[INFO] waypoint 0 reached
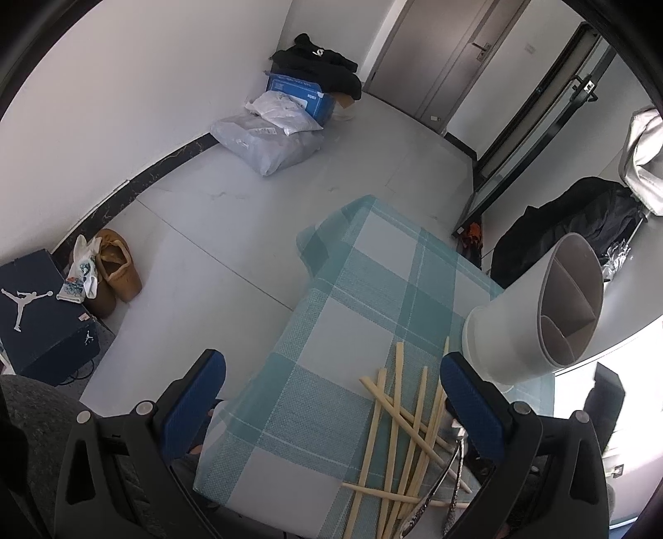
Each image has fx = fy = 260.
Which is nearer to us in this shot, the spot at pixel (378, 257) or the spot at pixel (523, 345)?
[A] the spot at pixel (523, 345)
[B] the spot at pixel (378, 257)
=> A
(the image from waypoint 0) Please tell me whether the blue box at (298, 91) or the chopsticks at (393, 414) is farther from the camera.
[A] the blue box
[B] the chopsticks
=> A
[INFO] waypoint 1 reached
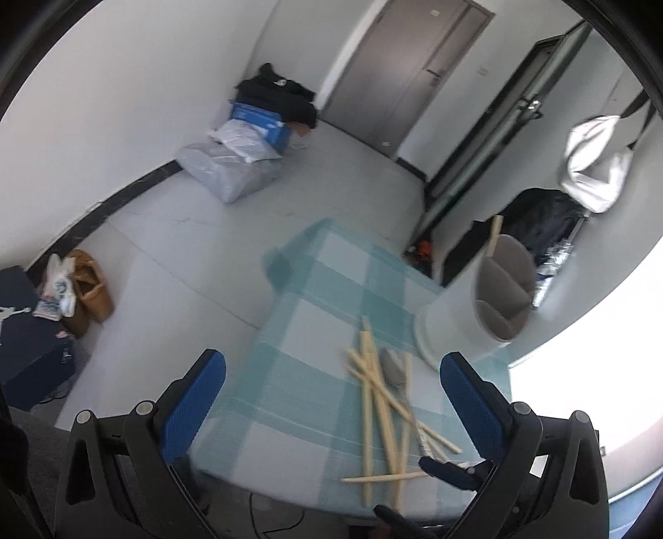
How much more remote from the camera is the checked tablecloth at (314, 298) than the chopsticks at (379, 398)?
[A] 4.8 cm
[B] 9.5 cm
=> A
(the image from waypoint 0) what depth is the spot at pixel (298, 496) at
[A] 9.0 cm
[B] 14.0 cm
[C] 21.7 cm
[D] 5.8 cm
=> B
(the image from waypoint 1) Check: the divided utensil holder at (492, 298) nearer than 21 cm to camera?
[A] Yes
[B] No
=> B
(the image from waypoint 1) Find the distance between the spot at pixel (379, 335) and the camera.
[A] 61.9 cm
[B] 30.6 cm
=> B
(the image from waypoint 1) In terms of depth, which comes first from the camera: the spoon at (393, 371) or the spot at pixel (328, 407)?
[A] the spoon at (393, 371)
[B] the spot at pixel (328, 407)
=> B
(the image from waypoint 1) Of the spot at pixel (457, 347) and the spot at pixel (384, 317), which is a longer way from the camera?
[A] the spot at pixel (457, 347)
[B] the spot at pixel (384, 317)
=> B
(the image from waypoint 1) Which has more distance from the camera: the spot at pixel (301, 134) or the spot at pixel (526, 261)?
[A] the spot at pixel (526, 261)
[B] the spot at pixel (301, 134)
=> B
